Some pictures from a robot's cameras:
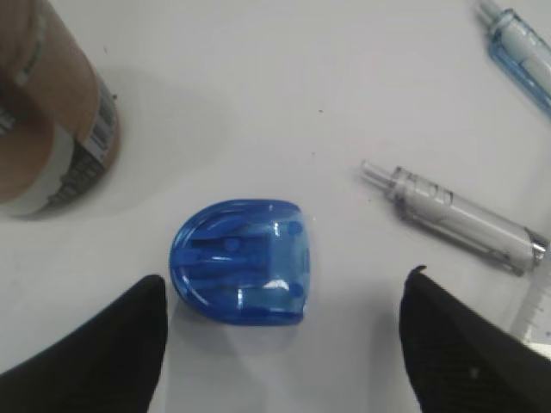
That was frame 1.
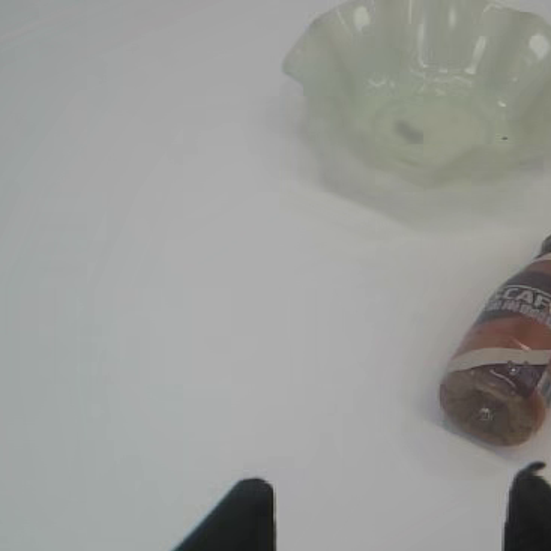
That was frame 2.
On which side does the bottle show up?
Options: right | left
right
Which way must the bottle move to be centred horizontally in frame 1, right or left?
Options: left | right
right
